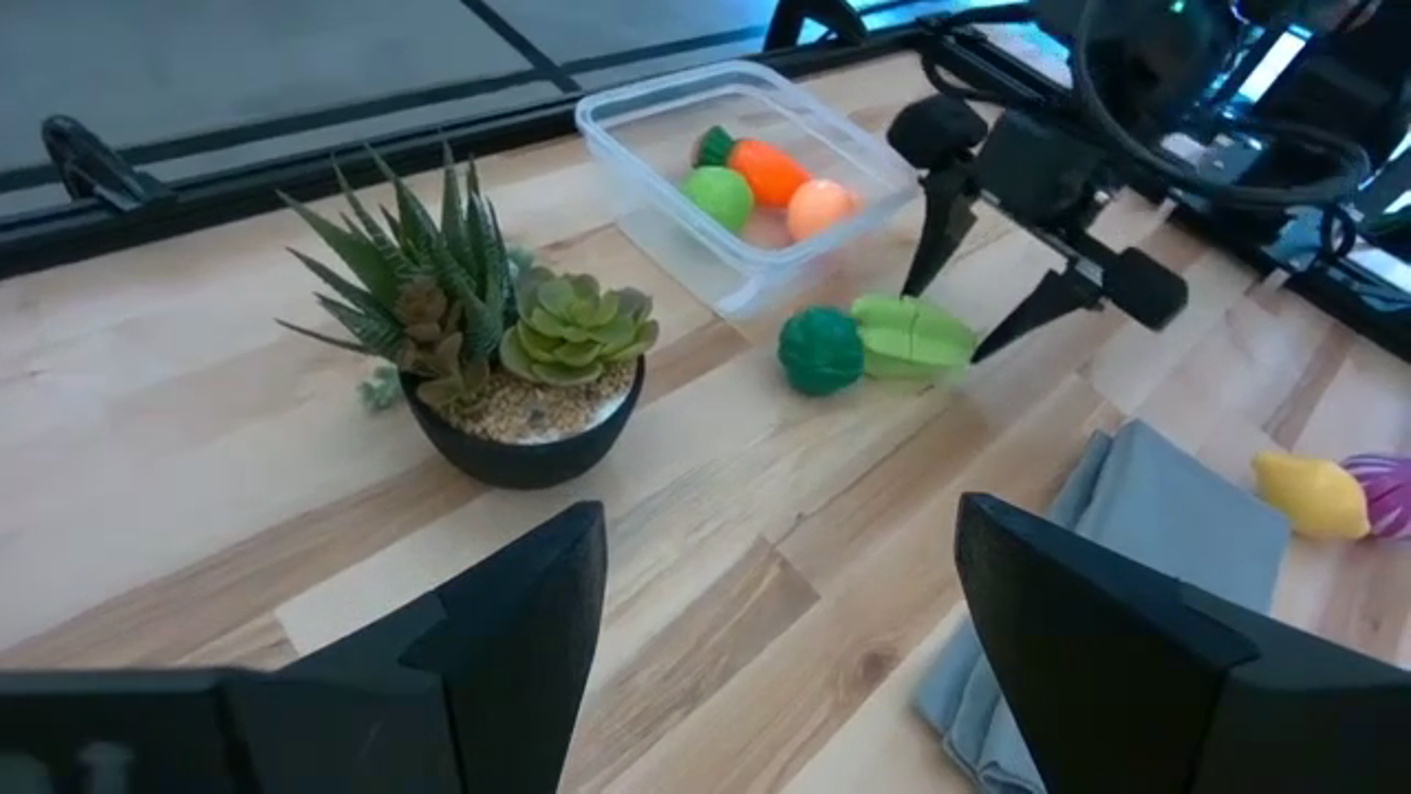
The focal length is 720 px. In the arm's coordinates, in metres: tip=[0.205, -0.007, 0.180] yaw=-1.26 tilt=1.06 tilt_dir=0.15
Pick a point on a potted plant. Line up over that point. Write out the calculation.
Potted plant: at (512, 342)
Spot straight below the gripper: (596, 792)
Gap right in the picture ~ -0.059 m
Gap up in the picture ~ 0.145 m
Picture right, in the arm's axes = (cos(yaw), sin(yaw)) = (cos(-1.26), sin(-1.26)) = (0.306, -0.952)
Picture up, in the arm's axes = (-sin(yaw), cos(yaw)) = (0.952, 0.306)
Move = gap right * picture right + gap up * picture up = -0.059 * (0.306, -0.952) + 0.145 * (0.952, 0.306) = (0.120, 0.101) m
Goal = tip + move = (0.205, -0.007) + (0.120, 0.101) = (0.325, 0.094) m
Length of the move = sqrt(0.120**2 + 0.101**2) = 0.157 m
Lined up already (within 0.02 m)? 0.157 >= 0.02, so no
